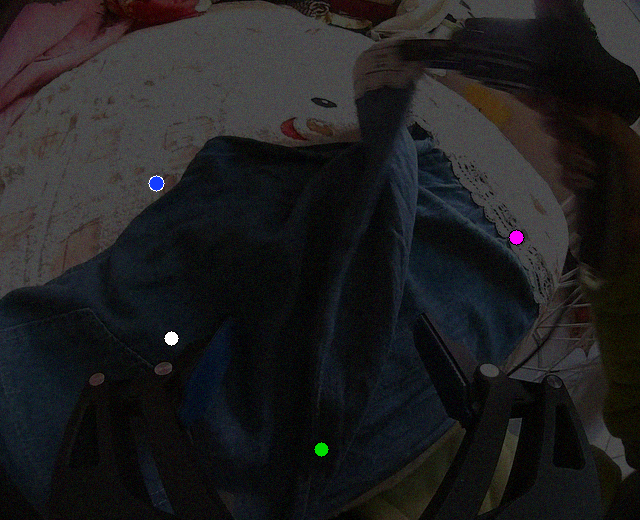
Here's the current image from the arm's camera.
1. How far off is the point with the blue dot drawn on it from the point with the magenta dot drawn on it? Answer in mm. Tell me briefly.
Straight line: 345mm.
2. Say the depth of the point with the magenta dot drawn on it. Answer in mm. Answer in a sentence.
It's about 224mm away.
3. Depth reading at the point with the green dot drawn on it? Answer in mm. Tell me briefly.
Somewhere near 96mm.
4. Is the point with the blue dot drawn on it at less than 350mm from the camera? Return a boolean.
True
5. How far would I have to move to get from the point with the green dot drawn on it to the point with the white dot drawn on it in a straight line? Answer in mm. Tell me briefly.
Straight line: 88mm.
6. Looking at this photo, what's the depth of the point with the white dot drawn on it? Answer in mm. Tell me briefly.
Looks like 106mm.
